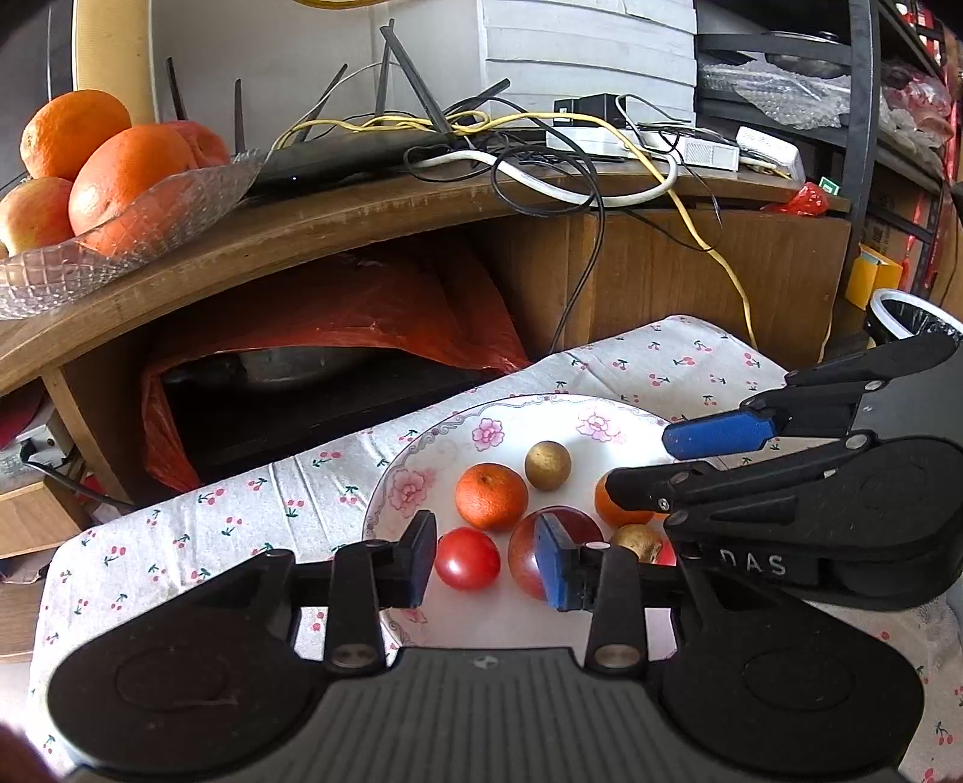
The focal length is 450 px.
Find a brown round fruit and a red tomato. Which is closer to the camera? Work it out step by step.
Brown round fruit: at (548, 464), depth ≈ 22.5 cm
Red tomato: at (467, 558), depth ≈ 17.8 cm
Comparison: 17.8 < 22.5
Answer: red tomato
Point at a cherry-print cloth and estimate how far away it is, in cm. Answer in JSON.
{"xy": [241, 512], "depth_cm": 22.3}
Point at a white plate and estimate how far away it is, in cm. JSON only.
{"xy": [416, 482], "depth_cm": 22.2}
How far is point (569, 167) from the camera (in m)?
0.285
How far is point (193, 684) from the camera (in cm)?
4.4
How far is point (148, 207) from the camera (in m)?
0.153
